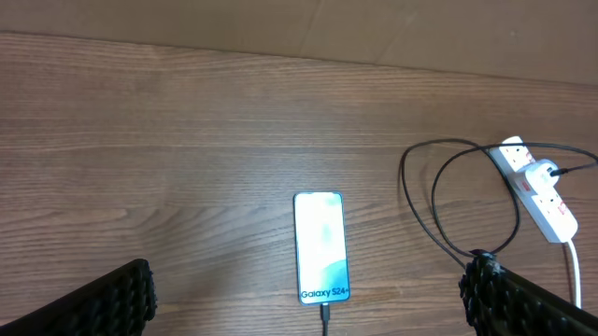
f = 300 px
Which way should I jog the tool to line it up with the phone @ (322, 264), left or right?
right
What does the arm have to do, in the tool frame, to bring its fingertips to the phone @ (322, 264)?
right by 1.3 inches; down by 9.7 inches; forward by 10.4 inches
